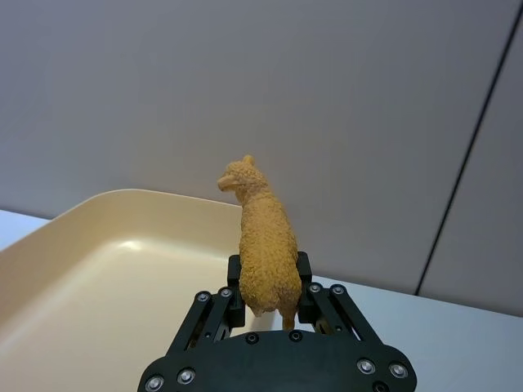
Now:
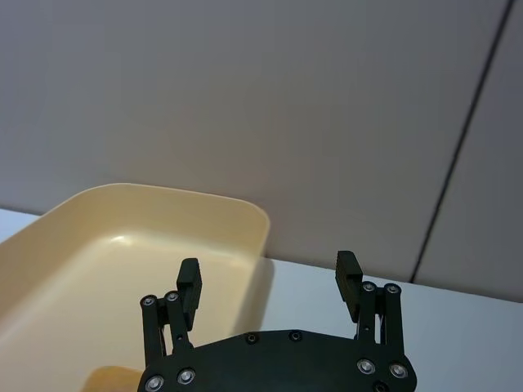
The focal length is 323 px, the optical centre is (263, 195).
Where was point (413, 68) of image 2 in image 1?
[423, 86]
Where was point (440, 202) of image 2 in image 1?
[446, 216]
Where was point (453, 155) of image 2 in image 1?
[460, 170]
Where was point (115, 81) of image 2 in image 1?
[134, 89]
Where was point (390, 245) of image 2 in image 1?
[396, 257]
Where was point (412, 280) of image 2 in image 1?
[417, 293]
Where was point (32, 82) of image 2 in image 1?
[51, 88]
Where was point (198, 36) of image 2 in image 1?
[219, 49]
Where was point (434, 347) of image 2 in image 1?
[441, 358]
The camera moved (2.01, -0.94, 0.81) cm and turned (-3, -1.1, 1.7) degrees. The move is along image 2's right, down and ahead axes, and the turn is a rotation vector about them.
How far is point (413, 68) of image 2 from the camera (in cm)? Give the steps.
In image 1: (423, 86)
Lens distortion: small
Corrected for the turn = (423, 86) rotated by (3, 1.1, -1.7) degrees = (430, 61)
Disparity in x = 430 − 413 = 17 px
Pixels from centre = 430 − 263 = 167 px
Depth = (focal length × move right − pixels from centre × move ahead) / disparity = (323 × 2.01 − 167 × 0.81) / 17 = (649.23 − 135.27) / 17 = 513.96 / 17 = 30.2 cm
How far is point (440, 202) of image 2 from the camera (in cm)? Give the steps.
In image 1: (446, 216)
Lens distortion: small
Corrected for the turn = (446, 216) rotated by (3, 1.1, -1.7) degrees = (454, 194)
Disparity in x = 454 − 440 = 14 px
Pixels from centre = 454 − 263 = 191 px
Depth = (focal length × move right − pixels from centre × move ahead) / disparity = (323 × 2.01 − 191 × 0.81) / 14 = (649.23 − 154.71) / 14 = 494.52 / 14 = 35.3 cm
